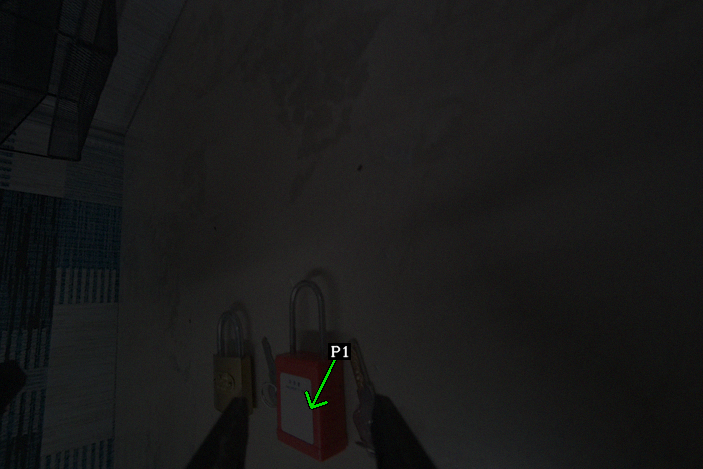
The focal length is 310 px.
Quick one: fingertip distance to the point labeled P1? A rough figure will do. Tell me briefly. Around 3 in, I'd say.
